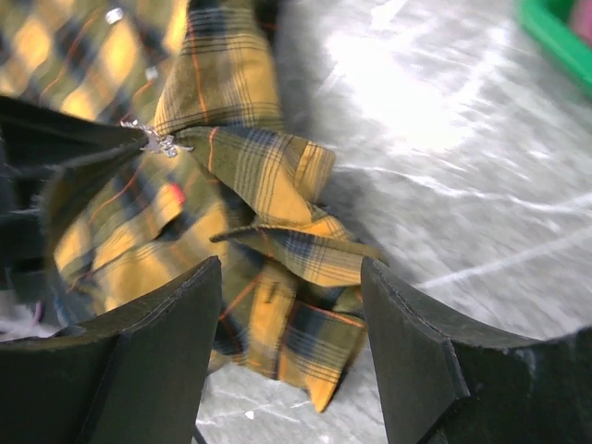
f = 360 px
camera depth of the surface at (518,176)	9.9 inches.
the surface at (329,312) distance from viewpoint	11.3 inches.
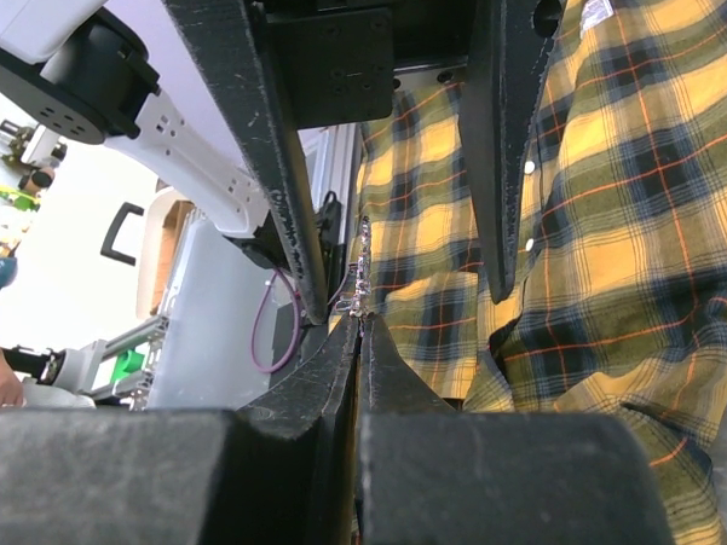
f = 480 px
camera depth of the surface at (123,99)	16.0 inches.
the surface at (303,133) distance from viewpoint	36.3 inches.
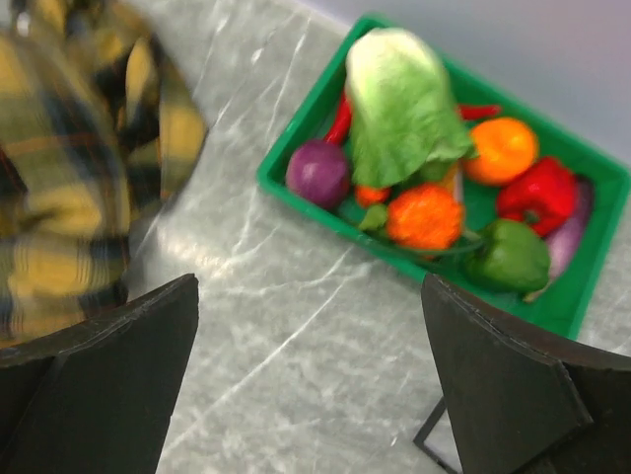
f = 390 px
camera depth of the surface at (172,43)	18.6 inches.
the surface at (199,429) distance from viewpoint	15.4 inches.
